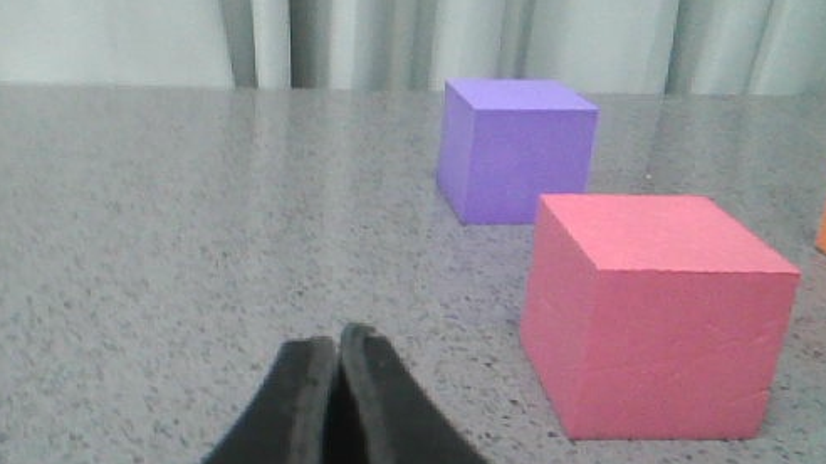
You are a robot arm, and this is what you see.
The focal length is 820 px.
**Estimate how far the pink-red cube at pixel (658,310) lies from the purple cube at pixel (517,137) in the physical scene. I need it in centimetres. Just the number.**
16.6

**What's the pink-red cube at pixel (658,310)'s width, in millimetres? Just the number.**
85

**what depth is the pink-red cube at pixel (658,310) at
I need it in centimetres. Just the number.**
23.9

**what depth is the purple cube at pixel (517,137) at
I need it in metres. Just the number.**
0.393

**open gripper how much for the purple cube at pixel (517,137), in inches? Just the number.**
3.1

